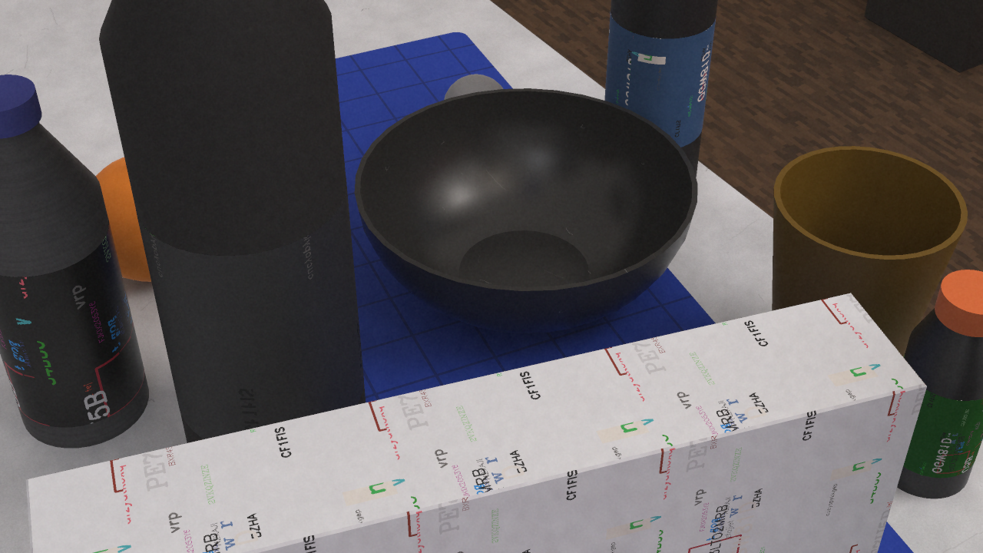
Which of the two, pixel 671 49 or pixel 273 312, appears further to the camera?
pixel 671 49

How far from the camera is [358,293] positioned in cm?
73.9

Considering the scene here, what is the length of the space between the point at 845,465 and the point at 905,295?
19.4 centimetres

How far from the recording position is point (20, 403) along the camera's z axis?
642mm

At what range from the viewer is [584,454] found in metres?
0.402

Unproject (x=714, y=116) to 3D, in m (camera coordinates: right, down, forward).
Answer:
(0.394, -0.283, 2.322)

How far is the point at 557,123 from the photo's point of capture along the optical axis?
30.77 inches

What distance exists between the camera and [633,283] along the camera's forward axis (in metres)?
0.658

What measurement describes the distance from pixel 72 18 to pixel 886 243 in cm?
62.5

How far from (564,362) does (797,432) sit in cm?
7.8

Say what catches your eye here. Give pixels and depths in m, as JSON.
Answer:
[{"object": "bottle", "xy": [949, 389], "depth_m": 0.580}, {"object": "cup", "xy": [868, 221], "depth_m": 0.675}]

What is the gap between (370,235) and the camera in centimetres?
67.7

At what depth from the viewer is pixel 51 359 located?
0.611 m

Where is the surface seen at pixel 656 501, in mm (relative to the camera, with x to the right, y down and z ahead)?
(53, 72, 419)

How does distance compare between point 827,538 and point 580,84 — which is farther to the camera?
point 580,84

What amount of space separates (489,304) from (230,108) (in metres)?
0.208

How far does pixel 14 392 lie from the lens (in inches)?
25.24

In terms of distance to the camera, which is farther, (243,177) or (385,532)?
(243,177)
